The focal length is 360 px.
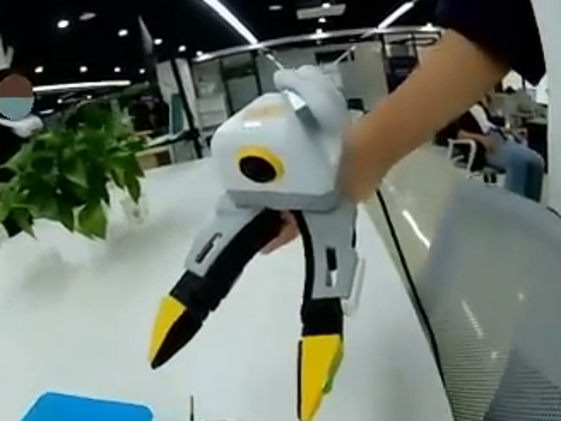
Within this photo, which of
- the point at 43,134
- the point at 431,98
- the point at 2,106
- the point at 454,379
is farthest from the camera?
the point at 2,106

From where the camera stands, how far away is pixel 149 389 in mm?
323

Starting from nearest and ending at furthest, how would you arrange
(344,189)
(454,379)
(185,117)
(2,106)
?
(344,189) < (454,379) < (2,106) < (185,117)

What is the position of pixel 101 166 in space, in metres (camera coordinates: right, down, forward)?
(-0.347, -0.095, 0.649)

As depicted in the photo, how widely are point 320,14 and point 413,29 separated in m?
1.641

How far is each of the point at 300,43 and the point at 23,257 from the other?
5653 mm

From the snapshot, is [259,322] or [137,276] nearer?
[259,322]

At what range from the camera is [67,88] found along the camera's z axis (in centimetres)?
442.2

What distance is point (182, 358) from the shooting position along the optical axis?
14.55 inches

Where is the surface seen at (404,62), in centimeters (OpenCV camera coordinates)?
(220.8, -250.6, 554.7)

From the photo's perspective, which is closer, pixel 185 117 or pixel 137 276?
pixel 137 276

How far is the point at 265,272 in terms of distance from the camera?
552 mm

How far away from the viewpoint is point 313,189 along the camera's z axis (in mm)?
212

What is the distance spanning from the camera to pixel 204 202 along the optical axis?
3.284ft

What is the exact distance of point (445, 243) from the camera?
0.410 metres

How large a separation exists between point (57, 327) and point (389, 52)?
624.4 cm

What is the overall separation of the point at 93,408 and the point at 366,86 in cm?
616.4

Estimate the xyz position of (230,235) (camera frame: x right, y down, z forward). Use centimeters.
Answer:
(-3.4, 1.7, 24.1)

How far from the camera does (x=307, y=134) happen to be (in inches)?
7.98

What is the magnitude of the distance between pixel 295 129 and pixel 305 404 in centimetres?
15.1

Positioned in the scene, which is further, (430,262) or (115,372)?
(430,262)

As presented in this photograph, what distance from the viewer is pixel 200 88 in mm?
5509

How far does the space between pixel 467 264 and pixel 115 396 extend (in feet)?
1.365
